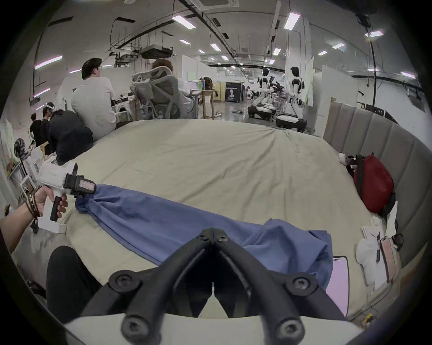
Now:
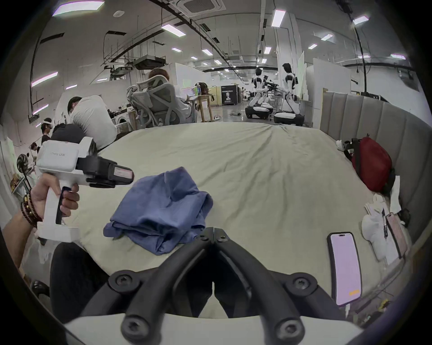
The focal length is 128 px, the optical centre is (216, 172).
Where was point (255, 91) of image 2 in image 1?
[260, 91]
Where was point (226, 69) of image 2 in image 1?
[232, 66]
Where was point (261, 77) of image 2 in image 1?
[267, 77]
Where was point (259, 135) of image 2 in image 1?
[261, 140]
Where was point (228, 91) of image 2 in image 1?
[232, 89]
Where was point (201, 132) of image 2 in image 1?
[201, 131]
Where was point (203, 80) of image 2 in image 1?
[208, 74]
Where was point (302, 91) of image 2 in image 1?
[308, 96]
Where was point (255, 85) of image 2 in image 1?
[261, 85]
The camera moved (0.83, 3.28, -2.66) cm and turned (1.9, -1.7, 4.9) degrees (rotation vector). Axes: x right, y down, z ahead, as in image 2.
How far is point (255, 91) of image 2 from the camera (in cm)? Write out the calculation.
In image 1: (260, 91)
Lens distortion: too large to triangulate
Depth by eye ≈ 310.8 cm
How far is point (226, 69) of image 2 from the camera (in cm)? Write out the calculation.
In image 1: (232, 66)
Lens distortion: too large to triangulate
Depth by eye ≈ 576.0 cm
